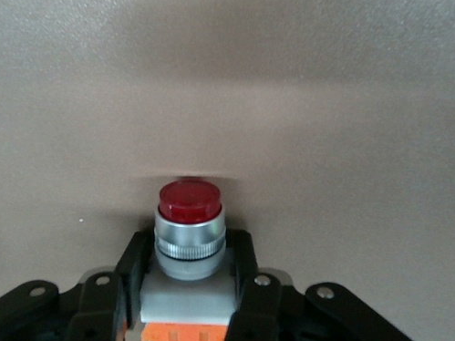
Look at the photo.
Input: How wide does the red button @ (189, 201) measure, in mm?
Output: Approximately 22 mm.
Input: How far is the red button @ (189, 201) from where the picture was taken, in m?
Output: About 0.132 m from the camera.
